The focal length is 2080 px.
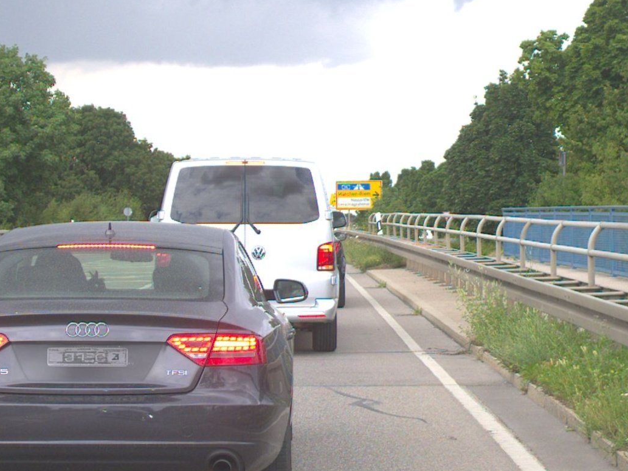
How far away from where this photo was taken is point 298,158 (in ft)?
67.3

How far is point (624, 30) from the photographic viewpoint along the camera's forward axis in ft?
178

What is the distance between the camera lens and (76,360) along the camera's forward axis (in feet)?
30.3

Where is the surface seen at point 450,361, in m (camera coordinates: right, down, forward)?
(1.30, 1.19, 19.77)

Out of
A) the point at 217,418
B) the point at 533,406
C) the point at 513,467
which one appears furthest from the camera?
the point at 533,406

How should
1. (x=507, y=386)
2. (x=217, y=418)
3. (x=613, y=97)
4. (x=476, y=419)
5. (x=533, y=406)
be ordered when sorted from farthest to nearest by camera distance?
1. (x=613, y=97)
2. (x=507, y=386)
3. (x=533, y=406)
4. (x=476, y=419)
5. (x=217, y=418)

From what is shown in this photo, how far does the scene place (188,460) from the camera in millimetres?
9159

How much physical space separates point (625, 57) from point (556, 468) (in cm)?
4280

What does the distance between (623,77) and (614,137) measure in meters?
1.87

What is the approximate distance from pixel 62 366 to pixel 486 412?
6.33 meters

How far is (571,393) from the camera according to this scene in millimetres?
14923

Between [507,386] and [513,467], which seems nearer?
[513,467]

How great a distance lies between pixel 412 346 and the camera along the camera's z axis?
22.0m

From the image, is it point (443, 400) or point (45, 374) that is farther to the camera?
point (443, 400)

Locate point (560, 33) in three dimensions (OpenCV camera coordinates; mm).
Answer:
(6699, -5457, 56451)

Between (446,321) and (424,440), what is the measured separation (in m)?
13.2

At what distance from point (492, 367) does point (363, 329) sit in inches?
226

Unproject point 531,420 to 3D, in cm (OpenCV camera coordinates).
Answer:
(152, 128, 1453)

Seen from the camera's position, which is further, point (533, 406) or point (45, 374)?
point (533, 406)

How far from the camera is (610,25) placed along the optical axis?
180 feet

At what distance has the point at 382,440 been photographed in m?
13.2

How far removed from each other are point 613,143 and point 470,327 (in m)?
29.8

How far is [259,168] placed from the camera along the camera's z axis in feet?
66.9
